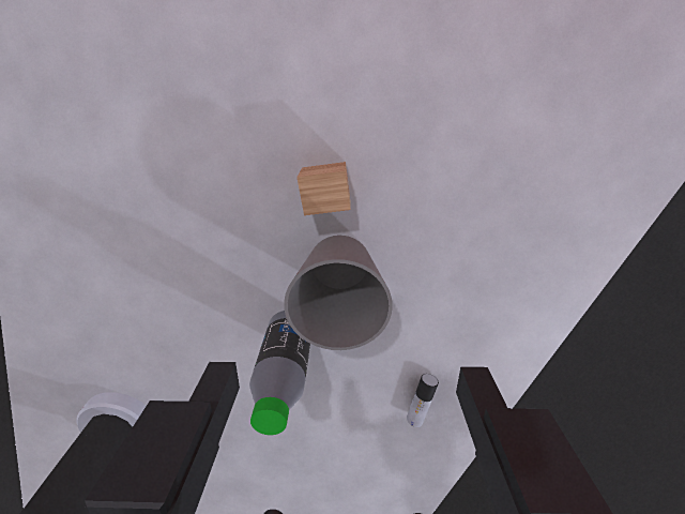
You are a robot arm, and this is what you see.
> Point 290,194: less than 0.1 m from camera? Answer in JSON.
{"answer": false}
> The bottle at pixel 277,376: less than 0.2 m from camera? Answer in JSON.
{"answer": false}
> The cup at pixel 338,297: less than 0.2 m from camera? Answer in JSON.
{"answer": false}
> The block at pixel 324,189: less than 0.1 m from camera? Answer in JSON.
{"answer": false}
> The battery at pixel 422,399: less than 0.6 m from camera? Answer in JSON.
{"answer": true}
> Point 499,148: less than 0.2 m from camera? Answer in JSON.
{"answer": false}
